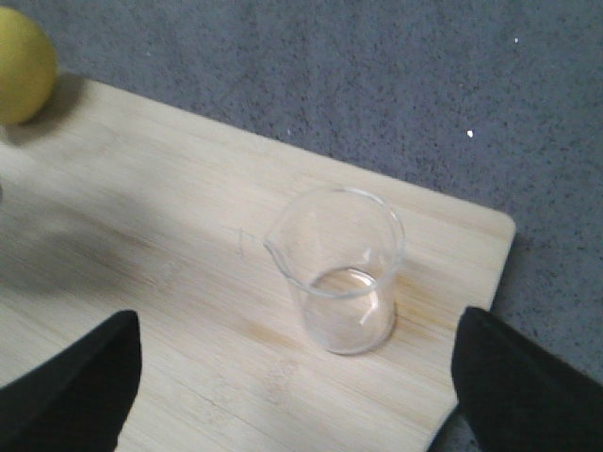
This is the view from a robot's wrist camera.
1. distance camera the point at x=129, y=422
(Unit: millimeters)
105
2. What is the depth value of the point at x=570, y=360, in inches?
8.2
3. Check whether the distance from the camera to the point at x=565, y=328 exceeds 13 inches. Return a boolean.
False
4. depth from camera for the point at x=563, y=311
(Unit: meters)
0.222
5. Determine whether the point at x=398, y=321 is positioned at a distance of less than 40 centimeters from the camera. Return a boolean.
True
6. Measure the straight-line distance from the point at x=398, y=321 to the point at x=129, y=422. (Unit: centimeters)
13.2
